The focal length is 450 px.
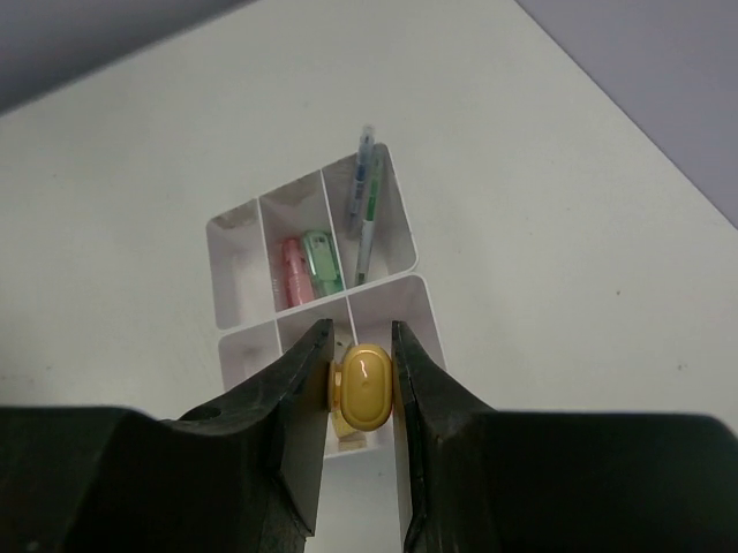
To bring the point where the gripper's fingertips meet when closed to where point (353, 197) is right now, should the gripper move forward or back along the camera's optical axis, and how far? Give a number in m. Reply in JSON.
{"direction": "forward", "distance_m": 0.197}

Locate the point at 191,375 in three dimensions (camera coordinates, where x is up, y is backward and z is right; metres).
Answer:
(-0.087, -0.383, -0.159)

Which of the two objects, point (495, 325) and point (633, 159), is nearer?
point (495, 325)

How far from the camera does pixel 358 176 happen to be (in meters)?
0.33

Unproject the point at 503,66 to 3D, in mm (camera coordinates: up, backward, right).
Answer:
(230, -498, 138)

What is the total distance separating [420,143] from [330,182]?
0.17 meters

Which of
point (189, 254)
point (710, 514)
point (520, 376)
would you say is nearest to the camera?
point (710, 514)

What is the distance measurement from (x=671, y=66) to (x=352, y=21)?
1.086 ft

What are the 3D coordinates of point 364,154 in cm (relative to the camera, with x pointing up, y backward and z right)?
(8.0, -30.8, -1.0)

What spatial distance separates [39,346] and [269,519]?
0.42 m

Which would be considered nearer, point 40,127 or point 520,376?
point 520,376

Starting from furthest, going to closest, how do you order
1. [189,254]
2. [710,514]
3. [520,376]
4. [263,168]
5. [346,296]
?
[263,168]
[189,254]
[520,376]
[346,296]
[710,514]

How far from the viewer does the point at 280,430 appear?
2.74 inches

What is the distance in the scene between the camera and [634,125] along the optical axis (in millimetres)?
480

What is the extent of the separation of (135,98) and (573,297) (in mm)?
485

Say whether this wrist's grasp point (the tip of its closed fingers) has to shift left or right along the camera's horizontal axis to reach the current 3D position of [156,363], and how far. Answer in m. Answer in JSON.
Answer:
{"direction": "left", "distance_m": 0.185}

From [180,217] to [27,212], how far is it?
0.15 m

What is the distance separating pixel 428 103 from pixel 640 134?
228 mm

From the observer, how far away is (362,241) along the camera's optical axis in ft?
1.12

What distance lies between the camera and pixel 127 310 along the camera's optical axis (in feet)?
1.31

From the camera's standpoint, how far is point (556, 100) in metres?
0.48

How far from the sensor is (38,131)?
45.4 centimetres

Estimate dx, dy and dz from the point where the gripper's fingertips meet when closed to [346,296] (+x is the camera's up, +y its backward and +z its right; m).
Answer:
(0.004, -0.139, -0.015)

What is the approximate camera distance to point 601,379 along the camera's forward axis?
15.45 inches

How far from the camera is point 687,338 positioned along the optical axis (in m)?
0.41

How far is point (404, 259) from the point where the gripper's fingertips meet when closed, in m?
0.17

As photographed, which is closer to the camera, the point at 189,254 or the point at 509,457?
the point at 509,457
